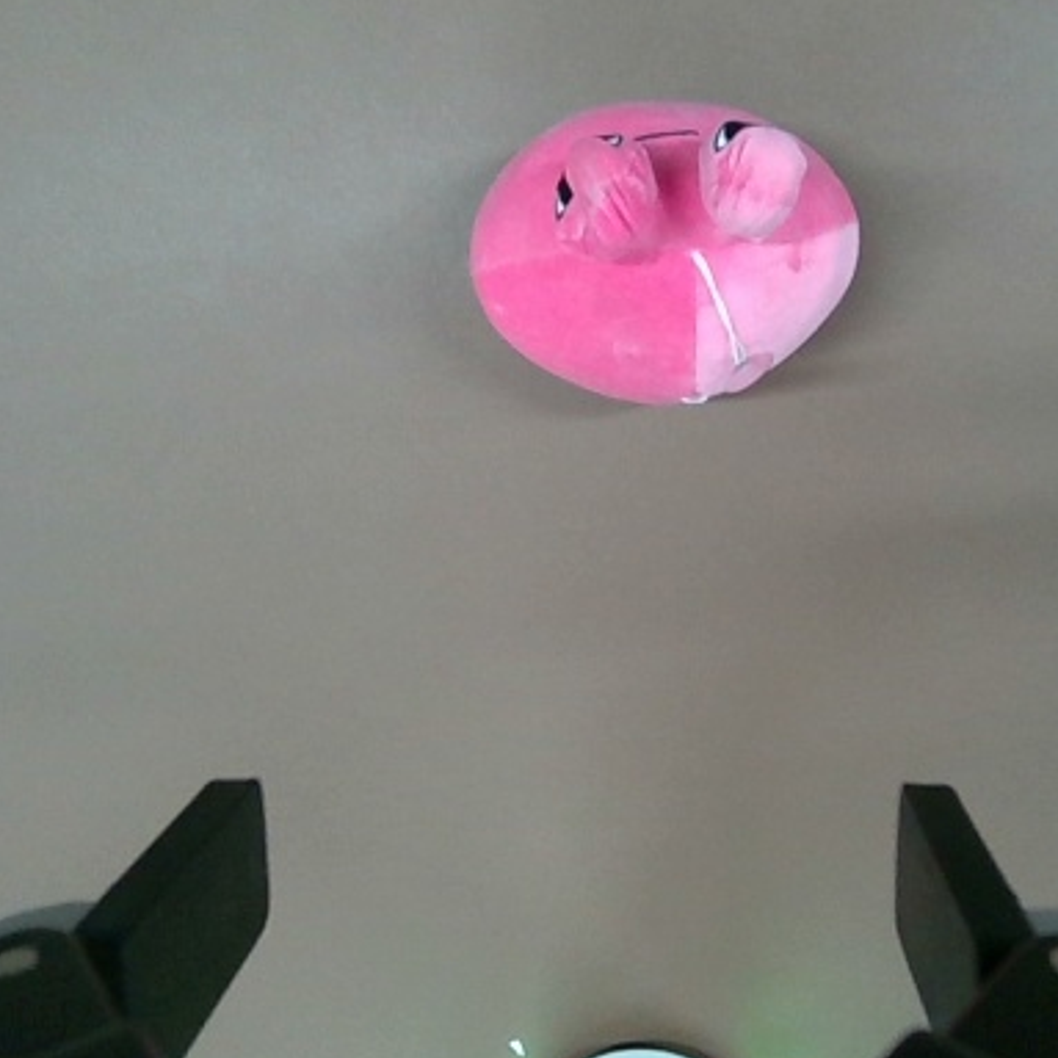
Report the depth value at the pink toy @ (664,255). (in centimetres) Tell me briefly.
Relative to the camera, the pink toy @ (664,255) sits at a depth of 46.5 cm.

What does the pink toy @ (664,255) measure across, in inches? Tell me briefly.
The width across the pink toy @ (664,255) works out to 7.3 in.

